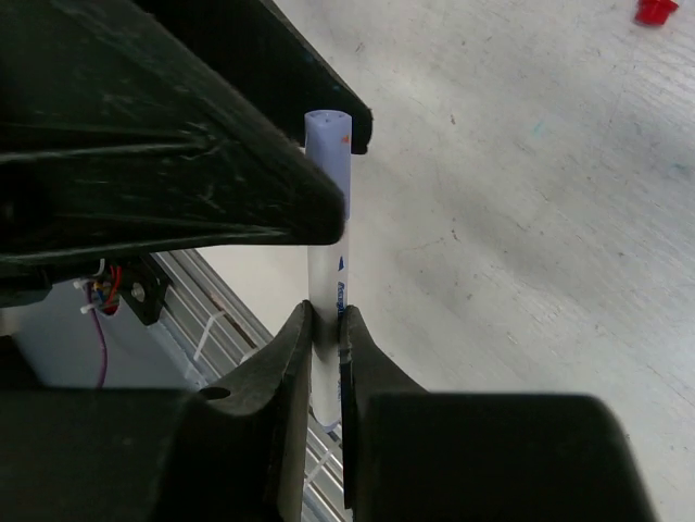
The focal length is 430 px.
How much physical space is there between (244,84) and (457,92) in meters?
0.112

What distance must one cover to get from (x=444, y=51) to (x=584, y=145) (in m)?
0.078

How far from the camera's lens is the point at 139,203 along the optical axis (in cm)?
9.8

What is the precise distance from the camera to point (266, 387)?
0.079 meters

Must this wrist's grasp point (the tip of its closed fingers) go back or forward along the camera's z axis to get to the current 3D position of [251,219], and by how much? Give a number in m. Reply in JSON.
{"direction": "back", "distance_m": 0.051}

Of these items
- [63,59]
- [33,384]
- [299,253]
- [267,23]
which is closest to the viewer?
[63,59]

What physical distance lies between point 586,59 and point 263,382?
7.04 inches

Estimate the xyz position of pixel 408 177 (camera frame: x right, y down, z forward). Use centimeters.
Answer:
(3.3, -4.8, 22.9)

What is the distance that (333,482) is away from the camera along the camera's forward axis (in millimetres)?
331

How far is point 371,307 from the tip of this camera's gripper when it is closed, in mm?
117

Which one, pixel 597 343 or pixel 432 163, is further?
pixel 432 163

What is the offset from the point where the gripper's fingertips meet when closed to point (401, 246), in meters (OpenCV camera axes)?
(0.037, -0.029, 0.092)

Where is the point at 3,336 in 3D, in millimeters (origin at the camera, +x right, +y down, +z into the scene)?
(-592, 119, 723)

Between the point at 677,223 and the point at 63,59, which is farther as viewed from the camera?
the point at 677,223

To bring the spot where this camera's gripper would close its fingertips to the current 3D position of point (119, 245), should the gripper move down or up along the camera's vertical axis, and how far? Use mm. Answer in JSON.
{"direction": "up", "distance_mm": 22}

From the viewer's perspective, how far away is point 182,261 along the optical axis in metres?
0.379

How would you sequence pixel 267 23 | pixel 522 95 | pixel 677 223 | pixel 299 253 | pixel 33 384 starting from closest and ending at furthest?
pixel 267 23, pixel 677 223, pixel 522 95, pixel 299 253, pixel 33 384

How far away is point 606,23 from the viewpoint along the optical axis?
0.538 feet

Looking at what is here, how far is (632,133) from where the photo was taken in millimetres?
168

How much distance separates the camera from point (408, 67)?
0.703 feet

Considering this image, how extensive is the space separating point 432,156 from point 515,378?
0.405 feet

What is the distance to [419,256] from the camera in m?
0.236

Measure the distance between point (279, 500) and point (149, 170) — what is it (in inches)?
2.87

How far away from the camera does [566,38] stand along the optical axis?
6.81 inches

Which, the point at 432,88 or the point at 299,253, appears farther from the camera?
the point at 299,253

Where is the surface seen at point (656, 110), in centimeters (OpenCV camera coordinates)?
(11.9, -6.0, 16.2)

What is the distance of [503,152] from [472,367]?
11.4 centimetres
